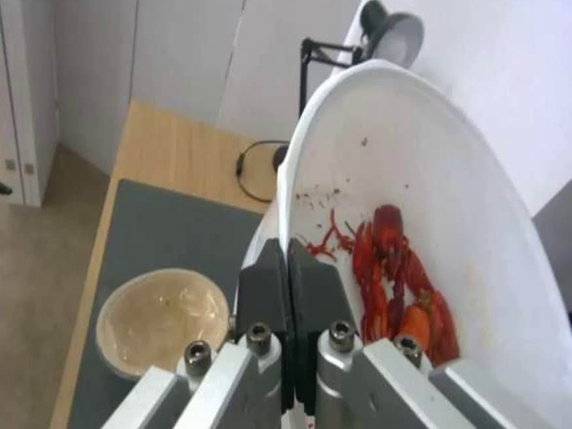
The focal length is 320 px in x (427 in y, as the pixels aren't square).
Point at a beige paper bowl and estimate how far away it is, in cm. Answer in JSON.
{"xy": [165, 309], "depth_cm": 57.2}
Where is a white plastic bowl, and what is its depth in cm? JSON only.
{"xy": [375, 128], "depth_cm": 20.6}
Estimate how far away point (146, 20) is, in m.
1.31
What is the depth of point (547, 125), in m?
0.51
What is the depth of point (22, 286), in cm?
127.9
